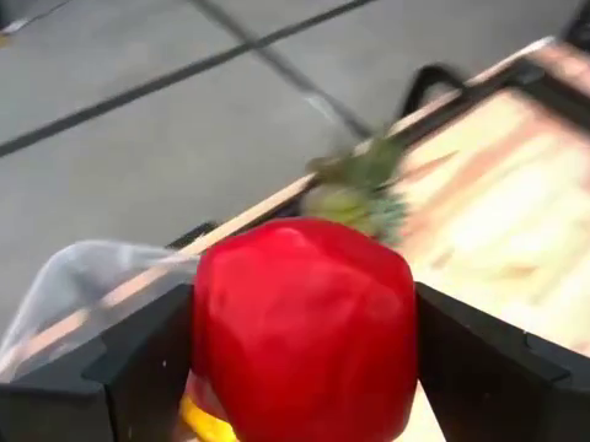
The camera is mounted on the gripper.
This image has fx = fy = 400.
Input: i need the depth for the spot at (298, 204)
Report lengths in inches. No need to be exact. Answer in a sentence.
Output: Relative to the camera, the spot at (298, 204) sits at a depth of 20 in.
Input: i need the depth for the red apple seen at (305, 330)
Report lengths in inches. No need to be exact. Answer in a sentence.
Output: Relative to the camera, the red apple seen at (305, 330) sits at a depth of 3 in.
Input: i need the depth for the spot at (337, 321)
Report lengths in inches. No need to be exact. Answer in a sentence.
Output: Relative to the camera, the spot at (337, 321) sits at a depth of 3 in.
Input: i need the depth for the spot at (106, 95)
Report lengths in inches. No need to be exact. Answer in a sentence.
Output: Relative to the camera, the spot at (106, 95) sits at a depth of 75 in.
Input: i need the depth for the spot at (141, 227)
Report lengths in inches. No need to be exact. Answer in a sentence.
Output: Relative to the camera, the spot at (141, 227) sits at a depth of 59 in.
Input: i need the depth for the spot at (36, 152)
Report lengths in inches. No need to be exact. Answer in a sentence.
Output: Relative to the camera, the spot at (36, 152) sits at a depth of 65 in.
